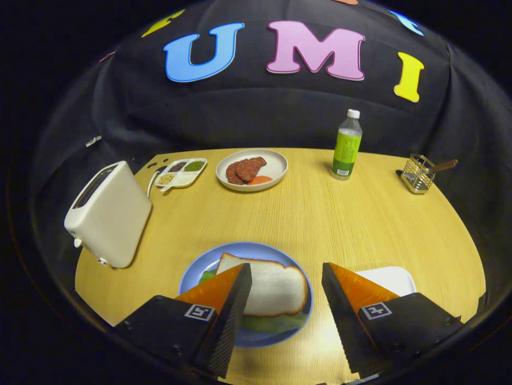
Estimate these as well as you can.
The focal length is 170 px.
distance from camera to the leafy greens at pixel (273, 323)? 0.165m
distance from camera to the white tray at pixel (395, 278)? 0.194m
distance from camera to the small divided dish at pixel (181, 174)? 0.516m
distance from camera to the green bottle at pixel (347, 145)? 0.367m
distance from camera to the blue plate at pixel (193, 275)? 0.237m
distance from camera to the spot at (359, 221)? 0.320m
